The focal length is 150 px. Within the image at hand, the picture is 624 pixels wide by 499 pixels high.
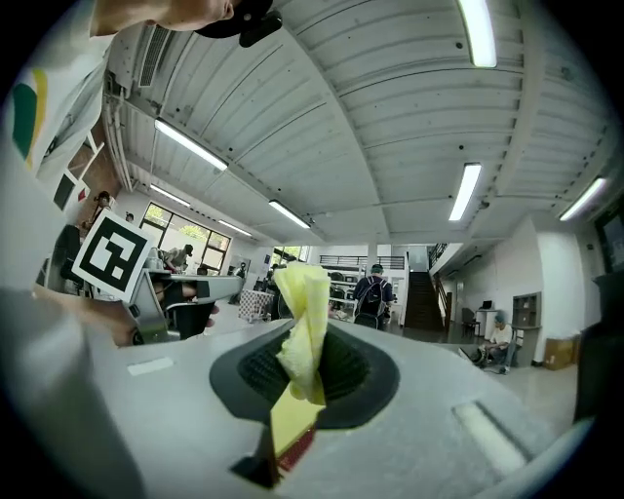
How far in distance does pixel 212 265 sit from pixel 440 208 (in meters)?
6.739

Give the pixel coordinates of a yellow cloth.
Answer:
(304, 297)

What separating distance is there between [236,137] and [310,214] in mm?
2194

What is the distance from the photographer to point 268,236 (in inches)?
190.44

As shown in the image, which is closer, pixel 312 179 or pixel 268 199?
pixel 312 179

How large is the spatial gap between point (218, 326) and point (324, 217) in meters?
3.192

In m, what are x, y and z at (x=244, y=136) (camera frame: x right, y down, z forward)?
(-0.889, -1.481, 1.615)

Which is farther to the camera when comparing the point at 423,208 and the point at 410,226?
the point at 410,226

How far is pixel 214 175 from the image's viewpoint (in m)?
2.434

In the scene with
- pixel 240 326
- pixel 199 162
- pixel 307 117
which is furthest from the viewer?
pixel 240 326

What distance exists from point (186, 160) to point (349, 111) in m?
2.845

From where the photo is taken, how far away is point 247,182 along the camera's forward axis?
233.1 cm

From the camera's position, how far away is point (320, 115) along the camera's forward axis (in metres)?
1.255

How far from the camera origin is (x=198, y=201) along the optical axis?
10.577 ft

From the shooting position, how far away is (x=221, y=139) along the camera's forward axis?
166.0 cm

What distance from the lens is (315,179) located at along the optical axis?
227.5 centimetres

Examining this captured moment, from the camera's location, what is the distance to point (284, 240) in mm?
5218

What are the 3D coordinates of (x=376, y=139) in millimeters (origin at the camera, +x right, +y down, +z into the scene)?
(768, -1227, 1384)
